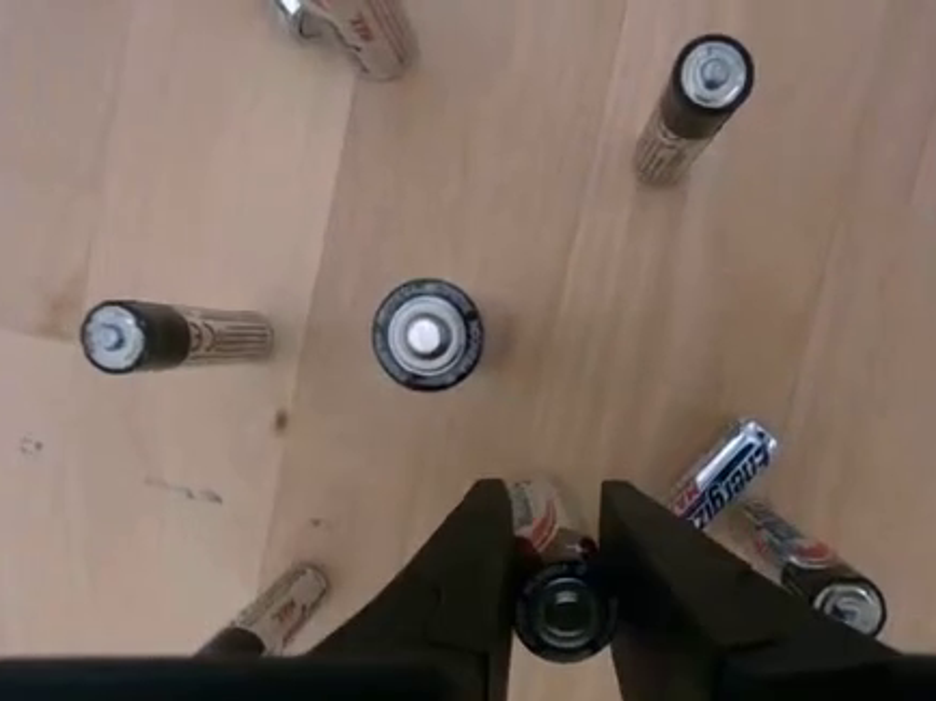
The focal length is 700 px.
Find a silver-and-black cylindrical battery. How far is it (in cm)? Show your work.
Position in the image: (428, 324)
Edges: (388, 295), (467, 374)
Size in pixels = √((467 - 388)² + (374 - 295)²) = 112 px
Physical size ≈ 1.4 cm
Depth = focal length × physical size / size in pixels = 700 × 1.4 / 112 = 8.7 cm
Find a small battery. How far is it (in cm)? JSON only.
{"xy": [725, 471], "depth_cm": 12.5}
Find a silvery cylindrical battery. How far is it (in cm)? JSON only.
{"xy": [266, 624], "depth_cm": 11.3}
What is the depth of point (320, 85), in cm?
13.2
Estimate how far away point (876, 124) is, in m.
0.125
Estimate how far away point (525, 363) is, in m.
0.134
